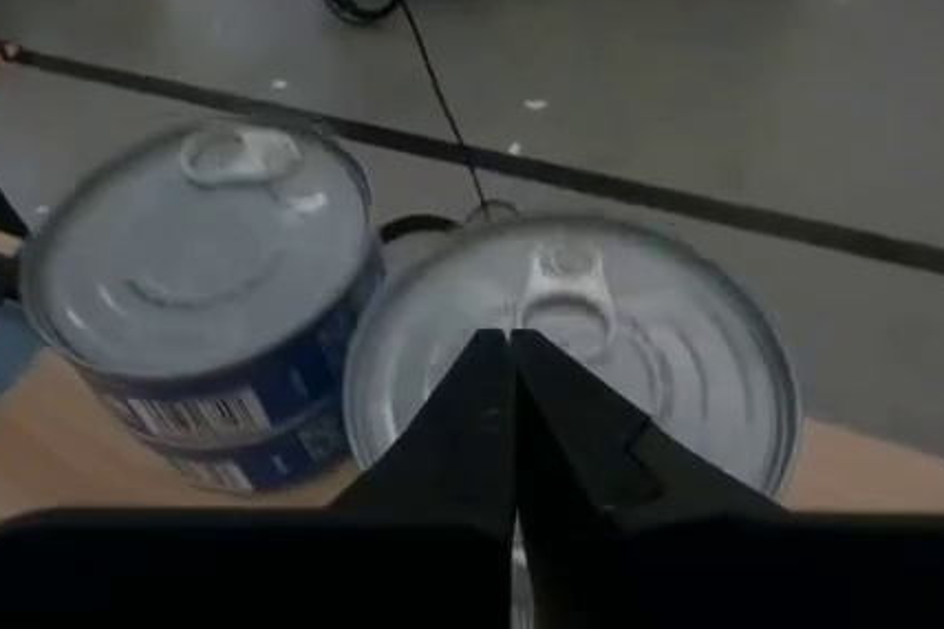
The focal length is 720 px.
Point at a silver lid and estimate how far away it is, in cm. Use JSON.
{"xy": [204, 243], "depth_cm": 17.3}
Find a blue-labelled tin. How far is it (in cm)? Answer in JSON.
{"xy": [283, 460], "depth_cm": 18.2}
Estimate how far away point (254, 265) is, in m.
0.167
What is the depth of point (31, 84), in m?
2.137
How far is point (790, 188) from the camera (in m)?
1.576
